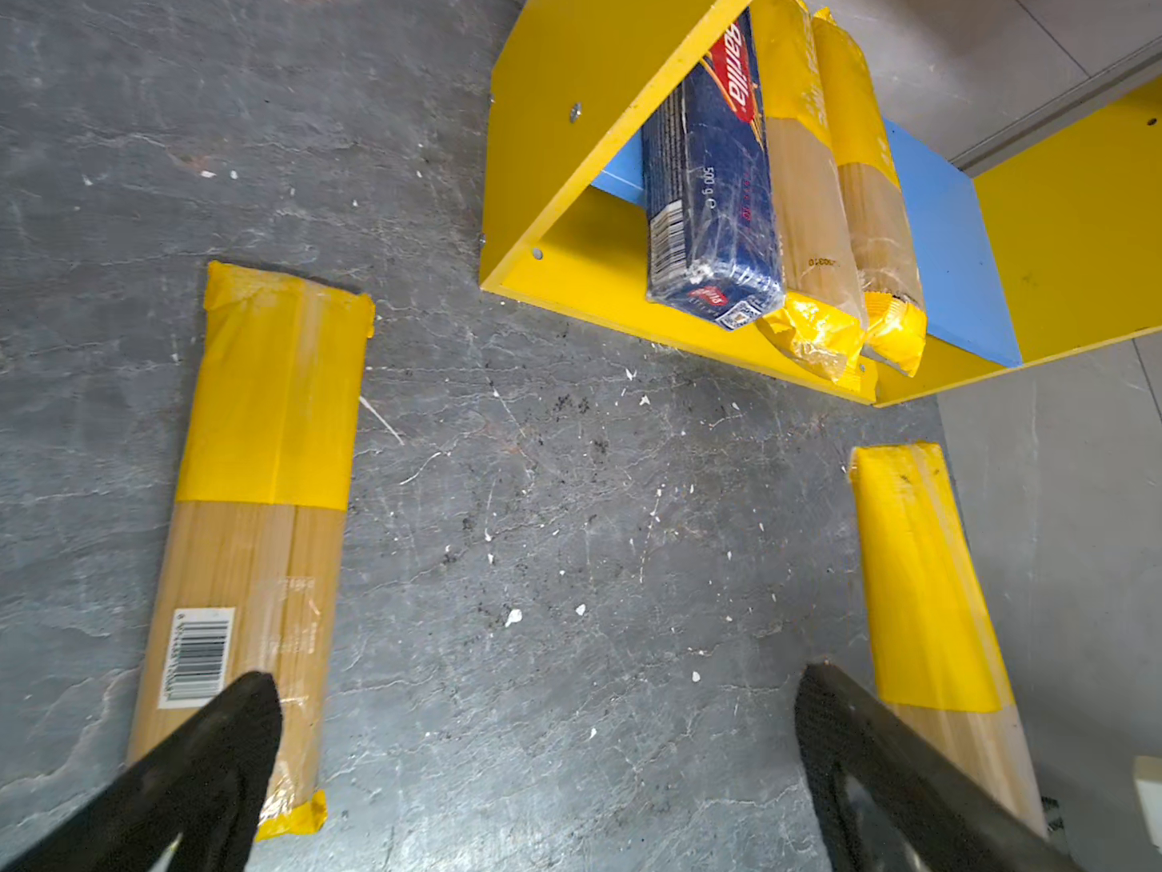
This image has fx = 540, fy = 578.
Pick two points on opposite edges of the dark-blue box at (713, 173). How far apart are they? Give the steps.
Actual span ≈ 6.5 cm
Opposite edges: (645, 182), (768, 167)
Span in the image = √((768 − 645)² + (182 − 167)²) = 124 px
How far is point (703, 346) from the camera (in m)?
0.496
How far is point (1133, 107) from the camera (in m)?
0.470
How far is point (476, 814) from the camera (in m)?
0.309
